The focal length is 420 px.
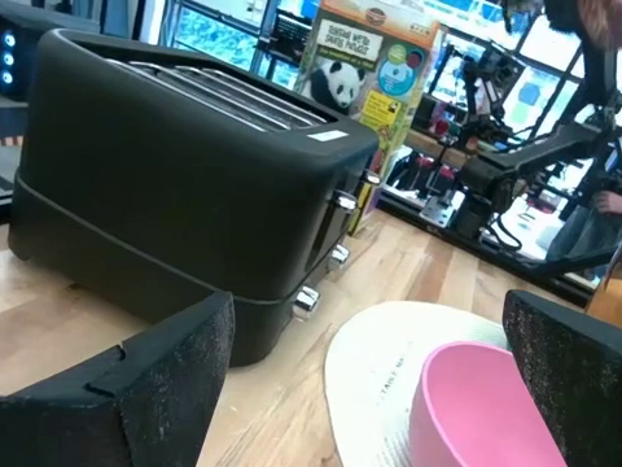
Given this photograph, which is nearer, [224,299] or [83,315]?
[224,299]

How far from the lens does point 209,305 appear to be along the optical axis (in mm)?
96

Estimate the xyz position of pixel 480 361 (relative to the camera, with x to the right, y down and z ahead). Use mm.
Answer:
(128, 97, 309)

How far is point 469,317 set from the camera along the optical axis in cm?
50.7

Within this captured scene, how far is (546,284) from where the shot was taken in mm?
683

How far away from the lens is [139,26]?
3.586 metres

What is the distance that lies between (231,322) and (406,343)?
1.108 feet

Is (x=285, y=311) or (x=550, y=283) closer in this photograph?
(x=285, y=311)

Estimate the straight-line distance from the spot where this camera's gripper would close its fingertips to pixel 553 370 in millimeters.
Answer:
44

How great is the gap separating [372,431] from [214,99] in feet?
0.923

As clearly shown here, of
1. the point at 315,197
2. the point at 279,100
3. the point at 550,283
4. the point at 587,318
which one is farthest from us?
the point at 550,283

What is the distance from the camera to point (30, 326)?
28.6 cm

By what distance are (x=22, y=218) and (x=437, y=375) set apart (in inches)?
12.43

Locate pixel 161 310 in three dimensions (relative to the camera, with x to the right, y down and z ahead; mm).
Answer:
(-104, 54, 296)

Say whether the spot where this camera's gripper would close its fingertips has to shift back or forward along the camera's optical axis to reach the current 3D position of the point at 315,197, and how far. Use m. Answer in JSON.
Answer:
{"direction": "forward", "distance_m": 0.145}

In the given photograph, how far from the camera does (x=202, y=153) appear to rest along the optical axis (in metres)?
0.250

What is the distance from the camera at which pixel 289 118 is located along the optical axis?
1.256ft

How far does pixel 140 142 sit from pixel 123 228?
62mm

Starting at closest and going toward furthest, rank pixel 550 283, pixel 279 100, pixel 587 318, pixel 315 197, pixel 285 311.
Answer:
pixel 587 318, pixel 315 197, pixel 285 311, pixel 279 100, pixel 550 283

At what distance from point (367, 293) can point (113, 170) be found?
29.8 centimetres

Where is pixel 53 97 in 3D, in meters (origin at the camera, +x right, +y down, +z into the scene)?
(-0.161, -0.085, 0.271)

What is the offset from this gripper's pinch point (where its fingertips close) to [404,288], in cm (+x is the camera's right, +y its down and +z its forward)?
(10.2, 4.9, 41.0)

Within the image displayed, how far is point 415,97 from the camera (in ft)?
1.726

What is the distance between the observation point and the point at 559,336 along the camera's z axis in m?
0.082

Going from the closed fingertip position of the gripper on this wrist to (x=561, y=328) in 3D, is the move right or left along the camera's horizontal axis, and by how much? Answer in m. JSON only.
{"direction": "right", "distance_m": 0.035}

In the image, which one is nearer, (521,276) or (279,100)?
(279,100)

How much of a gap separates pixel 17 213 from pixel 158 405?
11.98 inches
